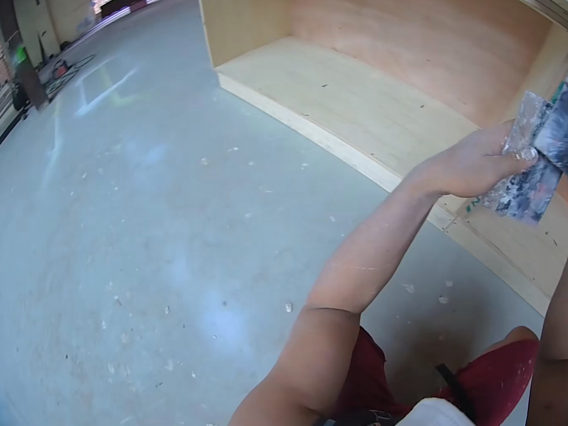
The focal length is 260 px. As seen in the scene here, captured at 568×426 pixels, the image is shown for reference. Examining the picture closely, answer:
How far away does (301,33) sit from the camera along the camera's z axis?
4.408ft

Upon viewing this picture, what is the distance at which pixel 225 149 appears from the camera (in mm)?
1054

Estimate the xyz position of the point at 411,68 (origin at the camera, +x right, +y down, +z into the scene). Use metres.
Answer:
(0.595, -0.719, 1.002)

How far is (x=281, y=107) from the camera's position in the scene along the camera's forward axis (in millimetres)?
1076

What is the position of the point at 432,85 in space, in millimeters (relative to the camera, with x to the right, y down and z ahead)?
(687, -625, 973)

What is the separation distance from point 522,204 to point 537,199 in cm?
2.3

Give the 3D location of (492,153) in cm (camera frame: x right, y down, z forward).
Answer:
(18.3, -5.5, 17.0)

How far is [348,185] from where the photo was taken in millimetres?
811

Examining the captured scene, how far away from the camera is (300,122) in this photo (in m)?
1.028

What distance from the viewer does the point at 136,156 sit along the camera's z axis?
1062 mm

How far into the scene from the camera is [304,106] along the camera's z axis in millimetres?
1017

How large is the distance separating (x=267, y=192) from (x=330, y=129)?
35.1 cm

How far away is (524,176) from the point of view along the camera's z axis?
17.6 centimetres

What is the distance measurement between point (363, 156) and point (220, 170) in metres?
0.538

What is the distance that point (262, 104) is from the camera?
1.143 meters
